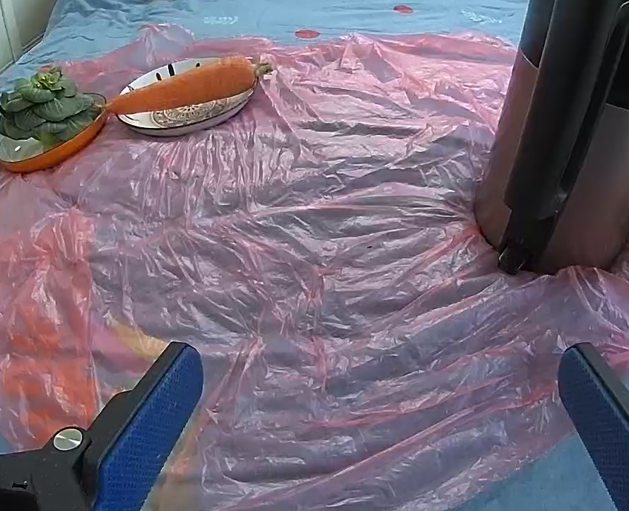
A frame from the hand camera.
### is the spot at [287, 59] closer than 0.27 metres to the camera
no

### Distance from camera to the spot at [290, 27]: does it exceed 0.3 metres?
yes

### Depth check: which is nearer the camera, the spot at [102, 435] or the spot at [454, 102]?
the spot at [102, 435]

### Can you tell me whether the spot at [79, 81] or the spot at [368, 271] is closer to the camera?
the spot at [368, 271]

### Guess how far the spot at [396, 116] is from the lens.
0.445 metres

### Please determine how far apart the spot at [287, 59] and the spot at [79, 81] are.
0.331 metres

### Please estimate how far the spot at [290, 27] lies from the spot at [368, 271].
0.561 metres

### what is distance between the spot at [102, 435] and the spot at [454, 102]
0.465 metres

